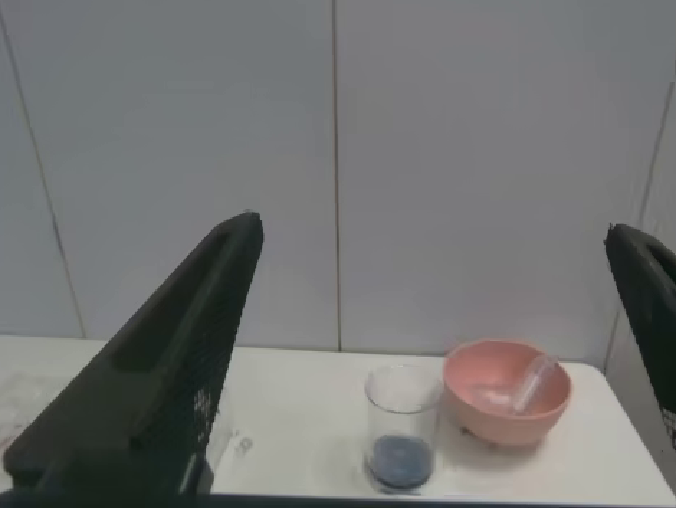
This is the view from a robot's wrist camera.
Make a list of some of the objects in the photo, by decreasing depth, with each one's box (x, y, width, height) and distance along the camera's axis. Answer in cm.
- pink bowl: [443, 340, 128, 106]; 61.7 cm
- clear glass beaker: [365, 366, 77, 125]; 52.8 cm

